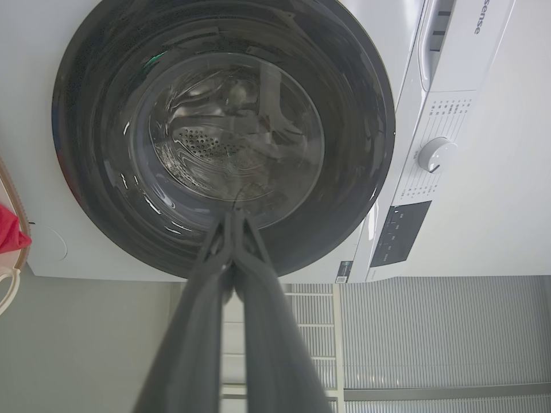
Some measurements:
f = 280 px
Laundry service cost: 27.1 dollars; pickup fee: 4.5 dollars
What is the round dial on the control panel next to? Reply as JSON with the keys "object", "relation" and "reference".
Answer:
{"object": "round dial", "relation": "next to", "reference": "dark display panel"}
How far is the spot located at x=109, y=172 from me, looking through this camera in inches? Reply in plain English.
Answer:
16.1 inches from the camera.
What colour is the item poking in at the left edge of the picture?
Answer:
It is a bright pinkish red.
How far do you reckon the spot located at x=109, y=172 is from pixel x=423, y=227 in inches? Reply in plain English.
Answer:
23.2 inches or so.
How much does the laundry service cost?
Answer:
The laundry service costs 27.1 dollars.
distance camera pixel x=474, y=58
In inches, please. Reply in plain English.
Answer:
16.1 inches.
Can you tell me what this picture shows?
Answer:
A gripper reaches toward the round, dark-rimmed door of a white front-loading washing machine, seen turned on its side in the photo.
